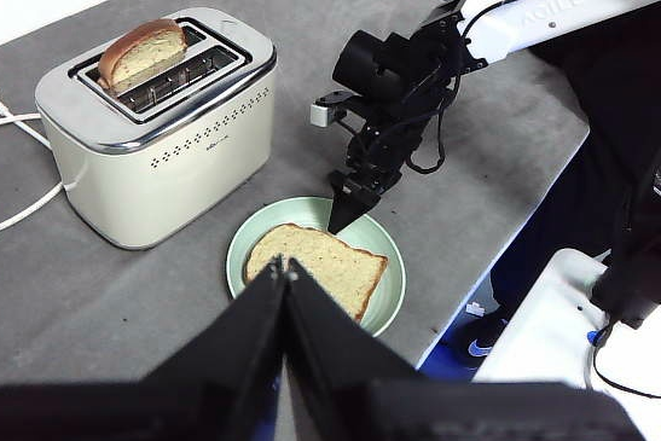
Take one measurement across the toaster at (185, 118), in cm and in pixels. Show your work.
Actual size ~ 25.1 cm
Edges: (61, 174), (273, 80)
Apparent size = sqrt((273 - 61)**2 + (174 - 80)**2) = 232 px
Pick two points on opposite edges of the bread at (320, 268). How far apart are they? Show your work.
Actual size ~ 14.2 cm
Edges: (255, 245), (375, 288)
Apparent size = sqrt((375 - 255)**2 + (288 - 245)**2) = 127 px
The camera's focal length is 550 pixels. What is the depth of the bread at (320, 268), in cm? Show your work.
Depth = focal length * actual size / apparent size = 550 * 14.2 / 127 = 61.5 cm
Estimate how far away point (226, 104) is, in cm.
56.3
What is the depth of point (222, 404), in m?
0.065
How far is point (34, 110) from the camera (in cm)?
78.1
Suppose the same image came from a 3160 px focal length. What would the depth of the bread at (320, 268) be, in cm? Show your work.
Depth = focal length * actual size / apparent size = 3160 * 14.2 / 127 = 353.3 cm
